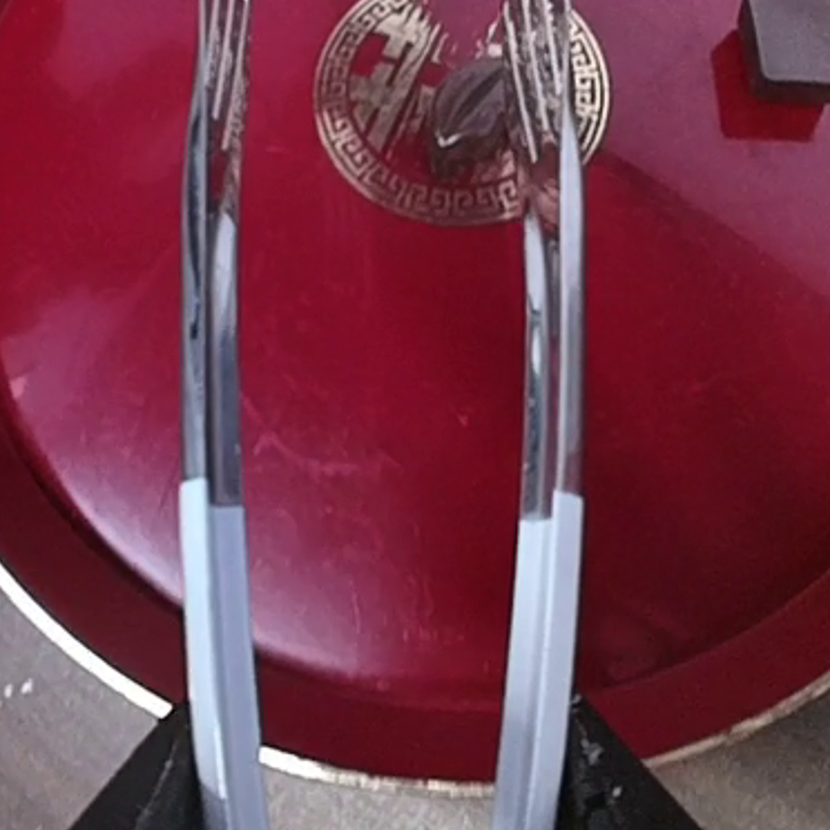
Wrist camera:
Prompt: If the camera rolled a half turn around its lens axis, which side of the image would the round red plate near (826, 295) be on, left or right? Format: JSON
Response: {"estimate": "left"}

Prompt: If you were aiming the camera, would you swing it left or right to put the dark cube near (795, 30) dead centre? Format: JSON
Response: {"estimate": "right"}

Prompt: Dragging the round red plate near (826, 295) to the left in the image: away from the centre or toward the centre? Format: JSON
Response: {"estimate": "toward the centre"}

